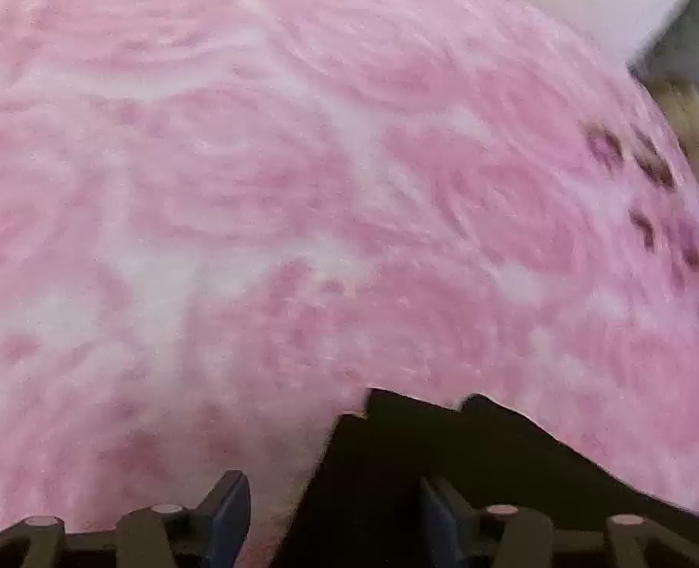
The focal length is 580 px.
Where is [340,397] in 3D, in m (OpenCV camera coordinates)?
(-0.003, 0.039, 0.195)

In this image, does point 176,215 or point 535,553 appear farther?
point 176,215

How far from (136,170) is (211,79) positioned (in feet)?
0.227

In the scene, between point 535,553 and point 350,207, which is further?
point 350,207

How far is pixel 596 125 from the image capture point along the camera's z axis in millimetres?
392

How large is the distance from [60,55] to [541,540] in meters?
0.265

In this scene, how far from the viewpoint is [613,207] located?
335 millimetres

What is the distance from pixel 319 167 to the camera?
0.820ft

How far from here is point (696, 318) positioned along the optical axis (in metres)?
0.314

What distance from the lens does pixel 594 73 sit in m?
0.453

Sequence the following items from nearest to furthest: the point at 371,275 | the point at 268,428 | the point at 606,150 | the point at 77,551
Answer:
1. the point at 77,551
2. the point at 268,428
3. the point at 371,275
4. the point at 606,150

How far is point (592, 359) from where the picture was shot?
25.4cm

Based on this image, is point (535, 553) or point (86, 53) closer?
point (535, 553)

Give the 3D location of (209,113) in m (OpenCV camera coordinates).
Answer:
(-0.061, -0.077, 0.242)

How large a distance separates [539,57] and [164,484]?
15.92 inches

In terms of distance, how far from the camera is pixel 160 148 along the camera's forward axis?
222 millimetres

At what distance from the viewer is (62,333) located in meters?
0.168

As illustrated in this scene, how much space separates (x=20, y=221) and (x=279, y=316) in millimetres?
101

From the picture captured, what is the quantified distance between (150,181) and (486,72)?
242 mm

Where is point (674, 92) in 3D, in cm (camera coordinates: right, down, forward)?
(39.0, -24.1, 59.0)

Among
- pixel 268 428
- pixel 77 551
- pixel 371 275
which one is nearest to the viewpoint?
pixel 77 551

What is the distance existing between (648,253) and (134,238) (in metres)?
0.295

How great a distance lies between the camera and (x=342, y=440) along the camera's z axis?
0.185 metres
